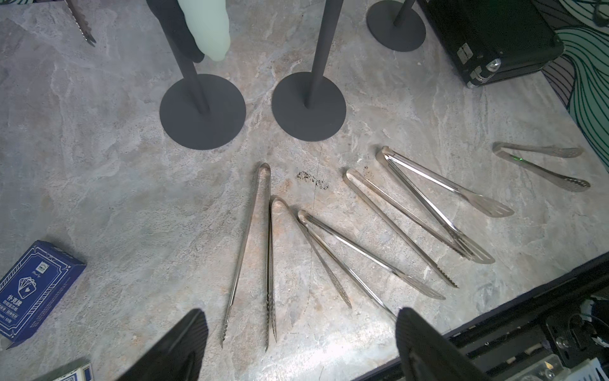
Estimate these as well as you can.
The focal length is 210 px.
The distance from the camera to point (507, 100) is 47.6 centimeters.
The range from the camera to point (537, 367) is 33.0 centimeters.
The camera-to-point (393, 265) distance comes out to 34.4 centimeters.
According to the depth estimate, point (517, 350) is 33.6 centimeters from the camera.
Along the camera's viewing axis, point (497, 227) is 38.8 centimeters out.
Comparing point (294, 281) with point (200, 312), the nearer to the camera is point (200, 312).
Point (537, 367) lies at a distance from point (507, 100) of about 48.0 centimeters.
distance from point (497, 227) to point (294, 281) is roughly 38.1 centimeters
